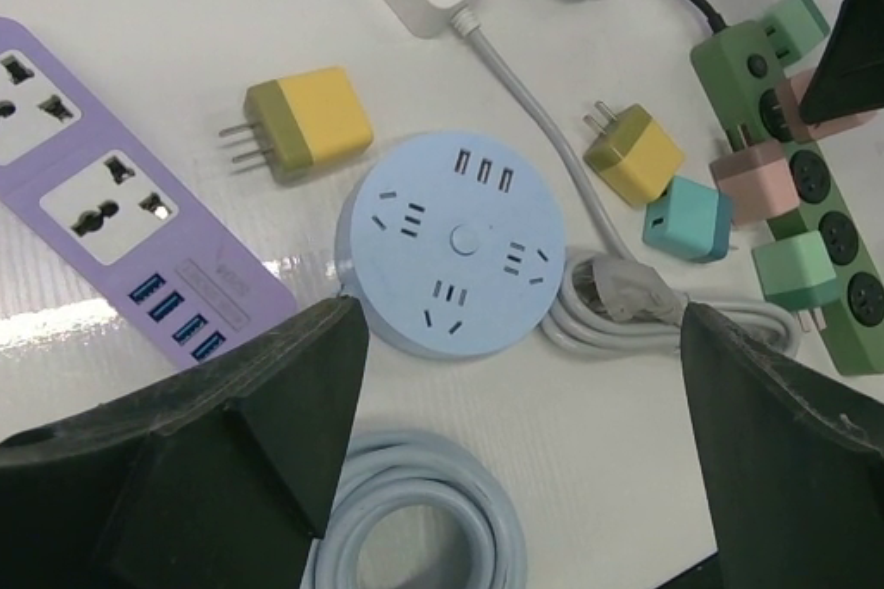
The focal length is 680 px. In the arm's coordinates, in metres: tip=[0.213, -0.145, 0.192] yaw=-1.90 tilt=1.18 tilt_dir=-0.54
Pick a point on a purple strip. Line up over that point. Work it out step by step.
Purple strip: at (105, 233)
Spot straight below the gripper: (348, 355)
Error right in the picture ~ -0.099 m
Error up in the picture ~ 0.039 m
Picture right, in the arm's axes = (cos(yaw), sin(yaw)) = (cos(-1.90), sin(-1.90)) = (-0.323, -0.946)
Picture up, in the arm's axes = (-sin(yaw), cos(yaw)) = (0.946, -0.323)
Move = error right * picture right + error up * picture up = -0.099 * (-0.323, -0.946) + 0.039 * (0.946, -0.323) = (0.069, 0.081) m
Goal = tip + move = (0.213, -0.145) + (0.069, 0.081) = (0.282, -0.064) m
Length of the move = sqrt(0.069**2 + 0.081**2) = 0.106 m
Lined up already (within 0.02 m)? 0.106 >= 0.02, so no
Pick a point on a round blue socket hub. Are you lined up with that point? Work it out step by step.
Round blue socket hub: at (454, 247)
Spot straight below the gripper: (348, 355)
Error right in the picture ~ 0.038 m
Error up in the picture ~ 0.050 m
Picture right, in the arm's axes = (cos(yaw), sin(yaw)) = (cos(-1.90), sin(-1.90)) = (-0.323, -0.946)
Picture up, in the arm's axes = (-sin(yaw), cos(yaw)) = (0.946, -0.323)
Move = error right * picture right + error up * picture up = 0.038 * (-0.323, -0.946) + 0.050 * (0.946, -0.323) = (0.035, -0.052) m
Goal = tip + move = (0.213, -0.145) + (0.035, -0.052) = (0.248, -0.197) m
Length of the move = sqrt(0.035**2 + (-0.052)**2) = 0.063 m
Lined up (within 0.02 m)? 0.063 >= 0.02, so no
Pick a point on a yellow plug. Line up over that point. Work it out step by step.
Yellow plug: at (304, 126)
Spot straight below the gripper: (348, 355)
Error right in the picture ~ -0.033 m
Error up in the picture ~ 0.097 m
Picture right, in the arm's axes = (cos(yaw), sin(yaw)) = (cos(-1.90), sin(-1.90)) = (-0.323, -0.946)
Picture up, in the arm's axes = (-sin(yaw), cos(yaw)) = (0.946, -0.323)
Move = error right * picture right + error up * picture up = -0.033 * (-0.323, -0.946) + 0.097 * (0.946, -0.323) = (0.102, 0.000) m
Goal = tip + move = (0.213, -0.145) + (0.102, 0.000) = (0.315, -0.145) m
Length of the move = sqrt(0.102**2 + 0.000**2) = 0.102 m
Lined up already (within 0.02 m)? 0.102 >= 0.02, so no
